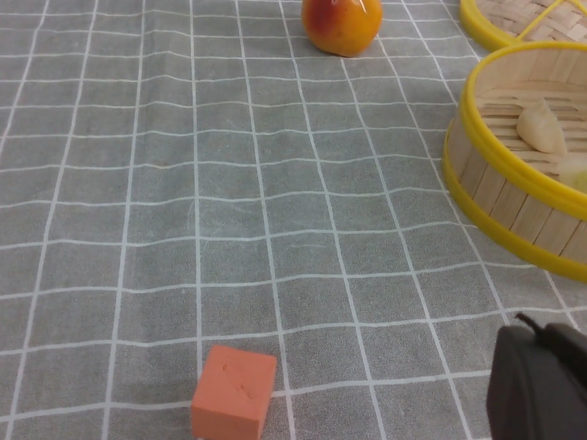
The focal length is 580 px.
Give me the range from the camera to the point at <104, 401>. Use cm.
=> 31.5 cm
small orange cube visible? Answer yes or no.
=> yes
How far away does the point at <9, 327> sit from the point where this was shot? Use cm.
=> 34.5 cm
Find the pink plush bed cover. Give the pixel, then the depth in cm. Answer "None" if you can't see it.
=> None
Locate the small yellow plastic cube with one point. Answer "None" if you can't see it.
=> None
